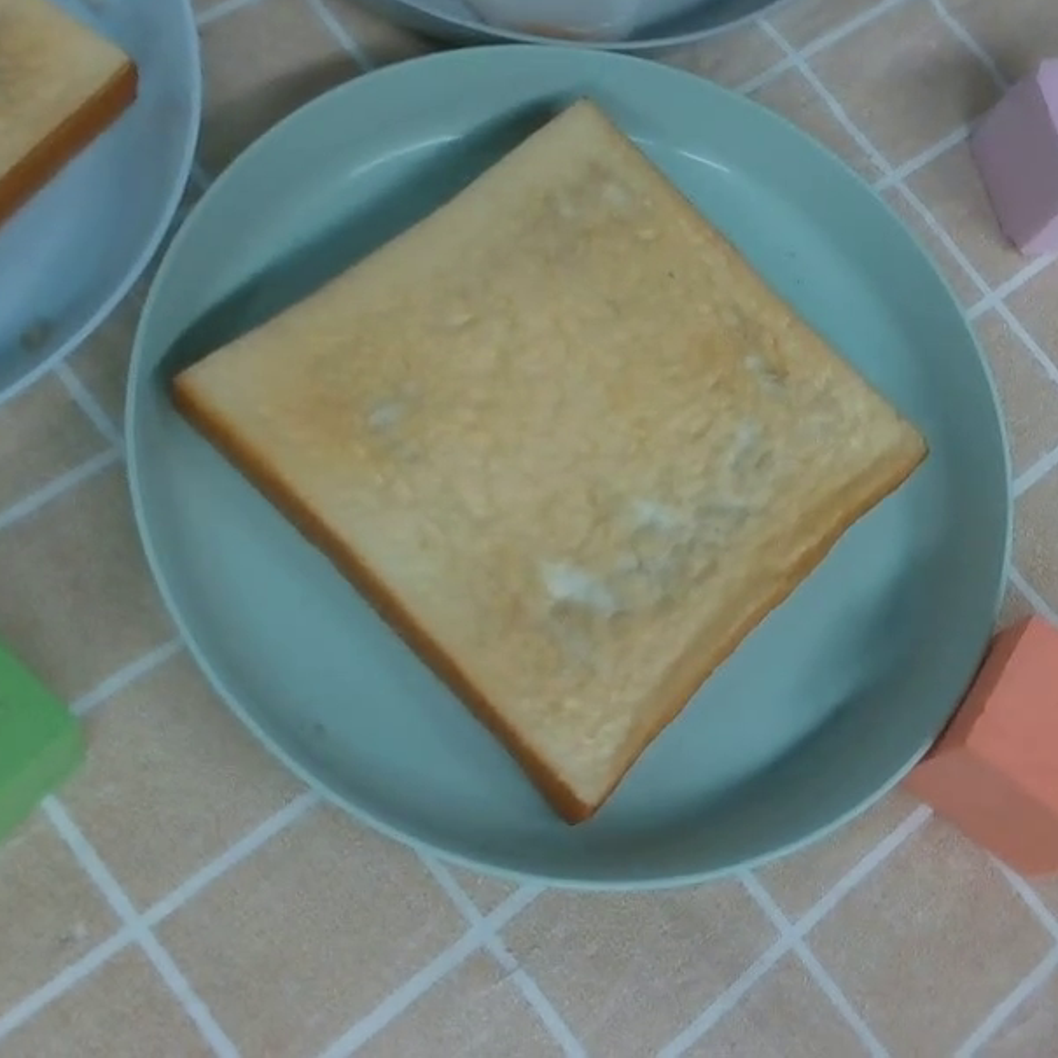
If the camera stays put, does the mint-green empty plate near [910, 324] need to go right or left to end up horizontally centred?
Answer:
left
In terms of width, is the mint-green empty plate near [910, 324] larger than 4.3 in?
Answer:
yes
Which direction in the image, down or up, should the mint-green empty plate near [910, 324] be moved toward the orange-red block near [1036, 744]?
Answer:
down
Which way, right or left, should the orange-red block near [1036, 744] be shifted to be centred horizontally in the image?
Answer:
left
